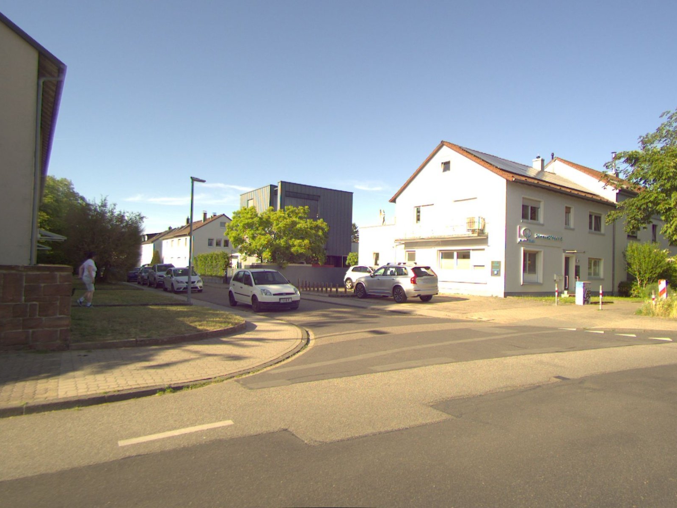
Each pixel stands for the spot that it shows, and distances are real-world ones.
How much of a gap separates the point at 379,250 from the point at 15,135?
22.4 meters

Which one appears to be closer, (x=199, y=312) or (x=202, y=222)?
(x=199, y=312)

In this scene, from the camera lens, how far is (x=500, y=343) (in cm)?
865

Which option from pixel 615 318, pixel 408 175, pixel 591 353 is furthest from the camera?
pixel 408 175

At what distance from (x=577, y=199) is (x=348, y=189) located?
2296cm

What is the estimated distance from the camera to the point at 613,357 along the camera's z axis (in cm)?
742

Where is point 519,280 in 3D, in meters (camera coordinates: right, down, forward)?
(9.96, 1.40, 23.10)

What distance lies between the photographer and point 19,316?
640cm

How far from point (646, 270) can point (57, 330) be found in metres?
32.9

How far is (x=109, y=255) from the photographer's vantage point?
2343cm

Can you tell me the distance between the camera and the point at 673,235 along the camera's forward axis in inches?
716

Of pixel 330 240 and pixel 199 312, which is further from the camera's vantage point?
pixel 330 240

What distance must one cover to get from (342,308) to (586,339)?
25.3 ft

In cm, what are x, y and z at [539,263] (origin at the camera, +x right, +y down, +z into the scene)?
(1155, 54, 2421)

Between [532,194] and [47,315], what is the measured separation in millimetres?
23699

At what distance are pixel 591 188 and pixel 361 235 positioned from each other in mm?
17057

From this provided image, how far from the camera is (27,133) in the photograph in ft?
39.4

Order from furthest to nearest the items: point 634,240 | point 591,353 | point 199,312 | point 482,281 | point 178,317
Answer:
point 634,240
point 482,281
point 199,312
point 178,317
point 591,353

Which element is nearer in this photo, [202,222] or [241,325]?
[241,325]

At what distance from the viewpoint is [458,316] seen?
14.4 m

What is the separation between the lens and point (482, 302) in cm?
1820

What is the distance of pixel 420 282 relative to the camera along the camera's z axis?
1921cm

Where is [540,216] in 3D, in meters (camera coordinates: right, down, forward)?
(11.73, -2.12, 24.43)
